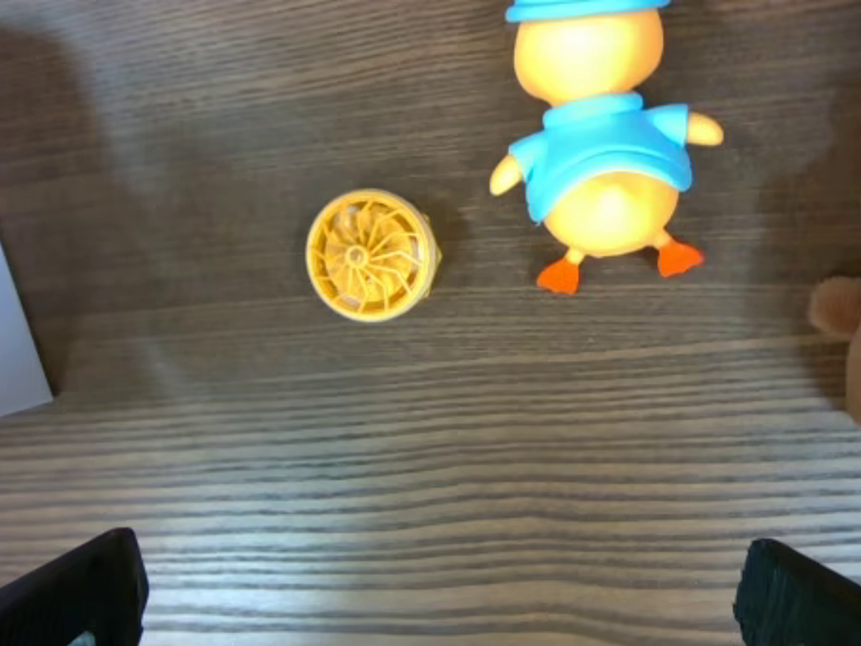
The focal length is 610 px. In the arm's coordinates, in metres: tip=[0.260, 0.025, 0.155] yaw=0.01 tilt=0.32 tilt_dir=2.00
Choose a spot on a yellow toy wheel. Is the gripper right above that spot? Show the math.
Yellow toy wheel: at (372, 243)
Going straight down, the gripper lands at: (507, 365)
Offset right in the image ≈ -0.051 m
Offset up in the image ≈ 0.052 m
Image right, in the arm's axes = (cos(yaw), sin(yaw)) = (cos(0.01), sin(0.01)) = (1.000, 0.010)
Image up, in the arm's axes = (-sin(yaw), cos(yaw)) = (-0.010, 1.000)
Move = offset right × image right + offset up × image up = -0.051 × (1.000, 0.010) + 0.052 × (-0.010, 1.000) = (-0.052, 0.051) m
Goal = tip + move = (0.260, 0.025) + (-0.052, 0.051) = (0.208, 0.076) m
Distance to move = √((-0.052)² + 0.051²) = 0.073 m
Lined up (within 0.02 m)? 0.073 ≥ 0.02, so no
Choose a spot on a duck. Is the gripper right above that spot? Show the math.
Duck: at (601, 168)
Going straight down, the gripper lands at: (507, 365)
Offset right in the image ≈ 0.032 m
Offset up in the image ≈ 0.075 m
Image right, in the arm's axes = (cos(yaw), sin(yaw)) = (cos(0.01), sin(0.01)) = (1.000, 0.010)
Image up, in the arm's axes = (-sin(yaw), cos(yaw)) = (-0.010, 1.000)
Move = offset right × image right + offset up × image up = 0.032 × (1.000, 0.010) + 0.075 × (-0.010, 1.000) = (0.031, 0.075) m
Goal = tip + move = (0.260, 0.025) + (0.031, 0.075) = (0.291, 0.100) m
Distance to move = √(0.031² + 0.075²) = 0.081 m
Lined up (within 0.02 m)? 0.081 ≥ 0.02, so no
